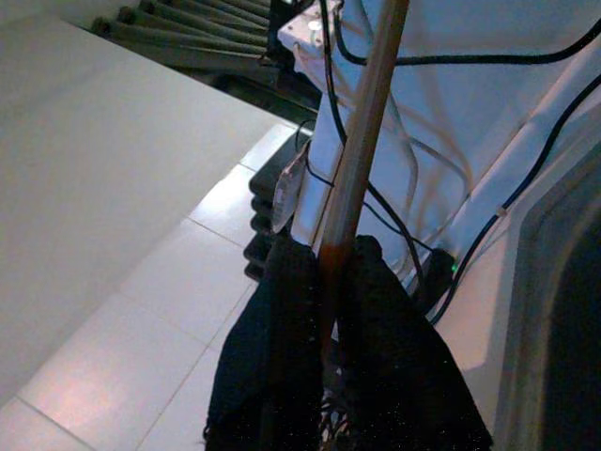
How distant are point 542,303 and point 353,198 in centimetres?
23.3

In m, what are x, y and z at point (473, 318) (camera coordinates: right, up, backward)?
(0.160, -0.090, -0.345)

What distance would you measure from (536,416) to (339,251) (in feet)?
0.68

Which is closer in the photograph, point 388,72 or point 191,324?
point 388,72

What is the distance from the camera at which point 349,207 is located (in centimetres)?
9.3

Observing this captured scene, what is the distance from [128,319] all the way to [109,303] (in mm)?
69

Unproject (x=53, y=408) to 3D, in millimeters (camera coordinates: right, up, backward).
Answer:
(-525, -400, -801)

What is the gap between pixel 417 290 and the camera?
1.631 feet

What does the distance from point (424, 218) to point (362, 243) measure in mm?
400

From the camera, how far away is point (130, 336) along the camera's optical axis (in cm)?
87.6

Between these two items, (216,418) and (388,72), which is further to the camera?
(388,72)

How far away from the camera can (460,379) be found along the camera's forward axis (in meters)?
0.06

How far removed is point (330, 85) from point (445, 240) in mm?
240

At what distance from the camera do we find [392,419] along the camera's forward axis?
61 mm

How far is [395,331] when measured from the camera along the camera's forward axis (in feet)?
0.22

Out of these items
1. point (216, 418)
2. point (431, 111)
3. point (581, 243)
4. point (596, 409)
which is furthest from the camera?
point (431, 111)

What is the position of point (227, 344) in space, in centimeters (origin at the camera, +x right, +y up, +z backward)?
(-1.3, -2.3, -7.0)

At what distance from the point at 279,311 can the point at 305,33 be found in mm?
400

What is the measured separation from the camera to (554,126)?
32.9 cm

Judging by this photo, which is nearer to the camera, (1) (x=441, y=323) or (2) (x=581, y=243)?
(2) (x=581, y=243)

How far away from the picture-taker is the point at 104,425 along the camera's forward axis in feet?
2.57

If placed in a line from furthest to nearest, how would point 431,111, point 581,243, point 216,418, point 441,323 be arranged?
point 441,323, point 431,111, point 581,243, point 216,418

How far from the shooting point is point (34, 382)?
2.706ft
